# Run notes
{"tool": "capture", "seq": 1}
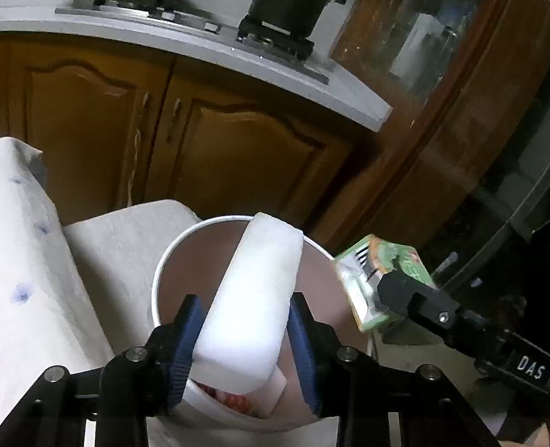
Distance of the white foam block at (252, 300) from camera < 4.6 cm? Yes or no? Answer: no
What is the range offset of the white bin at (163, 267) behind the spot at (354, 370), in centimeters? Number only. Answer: 13.6
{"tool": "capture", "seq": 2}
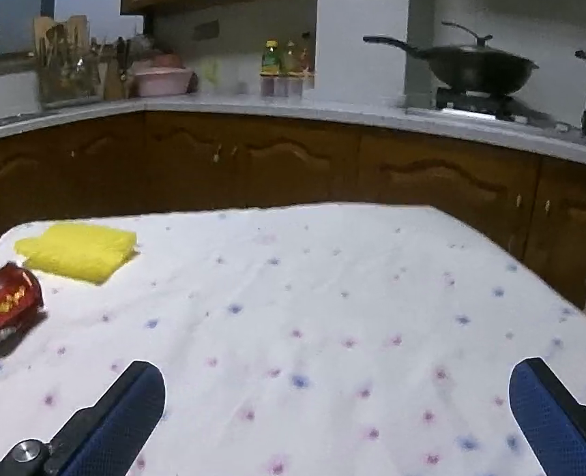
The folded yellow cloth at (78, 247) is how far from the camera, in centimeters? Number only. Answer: 44.3
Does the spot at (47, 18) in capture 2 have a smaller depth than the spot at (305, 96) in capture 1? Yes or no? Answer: no
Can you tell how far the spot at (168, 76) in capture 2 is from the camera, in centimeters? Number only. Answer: 188.4
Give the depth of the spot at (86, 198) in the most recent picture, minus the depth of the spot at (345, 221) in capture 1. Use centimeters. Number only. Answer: 65.1
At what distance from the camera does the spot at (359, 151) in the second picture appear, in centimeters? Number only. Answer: 106.1
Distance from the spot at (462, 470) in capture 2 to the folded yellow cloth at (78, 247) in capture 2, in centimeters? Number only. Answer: 43.9
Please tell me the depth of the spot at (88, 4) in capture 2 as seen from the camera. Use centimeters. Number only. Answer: 173.6
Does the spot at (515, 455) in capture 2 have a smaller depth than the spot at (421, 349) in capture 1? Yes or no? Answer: yes
